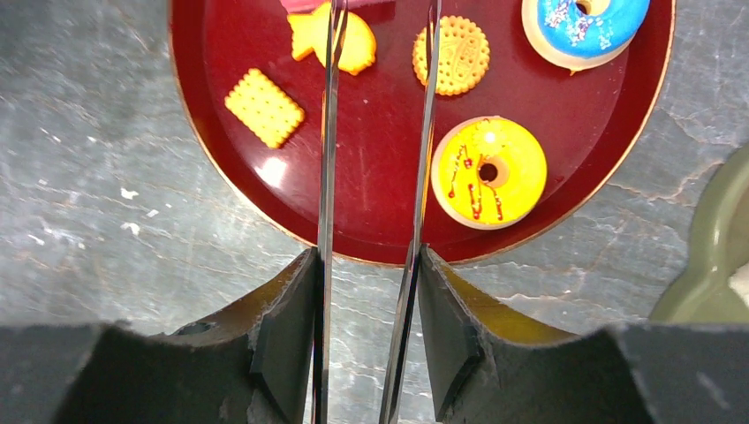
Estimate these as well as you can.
(1) For someone facing the camera, would it be right to tell them the orange biscuit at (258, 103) is on their left compared to the yellow donut?
Options: no | yes
Solution: no
(2) In which direction, left or right, would the yellow donut travel across the frame if it were brought toward the middle?
Options: left | right
Solution: left
(3) Viewed in portrait after a clockwise quarter-turn, does the orange biscuit lie toward the bottom or top?
Options: top | bottom
Solution: top
